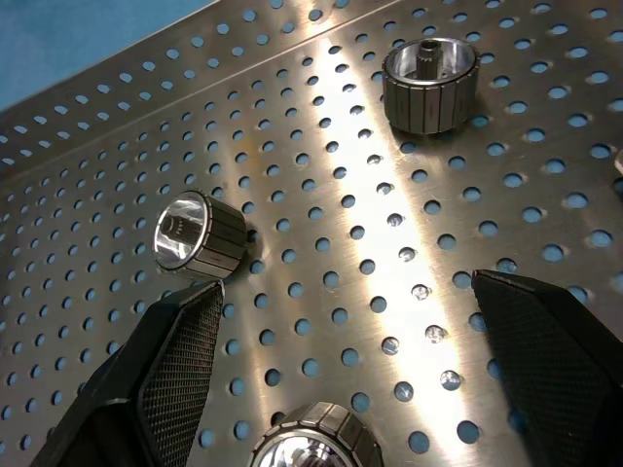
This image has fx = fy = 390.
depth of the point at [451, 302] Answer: 13.3 centimeters
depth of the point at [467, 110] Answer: 15.5 centimeters
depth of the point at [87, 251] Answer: 21.4 centimeters
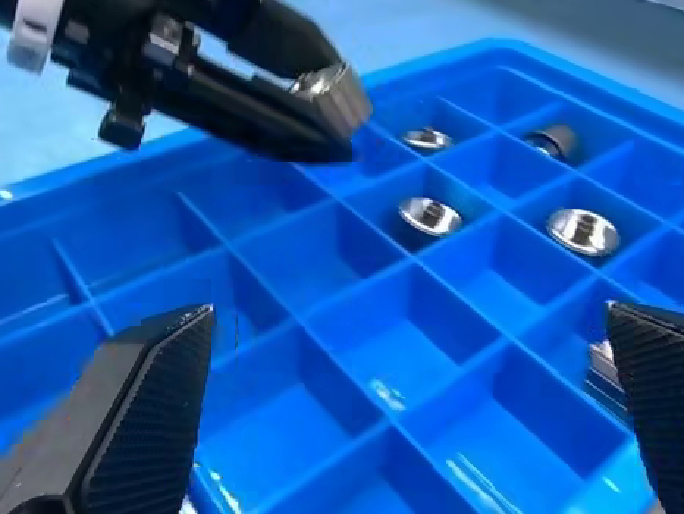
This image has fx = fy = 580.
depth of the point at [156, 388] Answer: 7.7 centimeters
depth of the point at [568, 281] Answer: 24.7 centimeters
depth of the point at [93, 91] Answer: 19.4 centimeters
